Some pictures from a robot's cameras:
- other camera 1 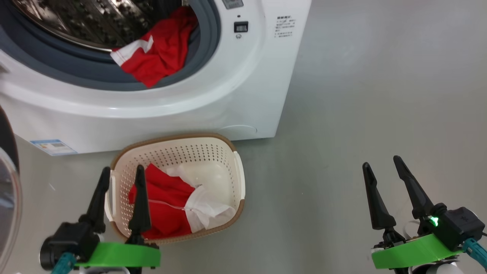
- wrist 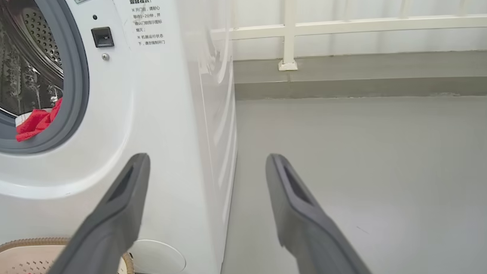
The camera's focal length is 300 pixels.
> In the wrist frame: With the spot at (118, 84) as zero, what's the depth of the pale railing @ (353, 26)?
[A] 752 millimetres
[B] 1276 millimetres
[A]
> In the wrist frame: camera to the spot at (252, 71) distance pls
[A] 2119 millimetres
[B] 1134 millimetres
[B]
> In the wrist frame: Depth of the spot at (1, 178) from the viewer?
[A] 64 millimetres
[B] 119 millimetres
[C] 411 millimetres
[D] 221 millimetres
[C]
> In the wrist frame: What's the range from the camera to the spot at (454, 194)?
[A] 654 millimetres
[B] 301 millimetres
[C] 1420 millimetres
[A]
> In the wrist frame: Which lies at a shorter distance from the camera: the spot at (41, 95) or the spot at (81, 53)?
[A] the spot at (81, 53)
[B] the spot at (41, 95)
[A]
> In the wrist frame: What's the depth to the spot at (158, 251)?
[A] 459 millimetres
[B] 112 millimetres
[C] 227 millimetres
[A]
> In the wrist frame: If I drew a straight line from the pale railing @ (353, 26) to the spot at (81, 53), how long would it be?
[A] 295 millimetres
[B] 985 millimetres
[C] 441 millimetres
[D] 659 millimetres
[B]
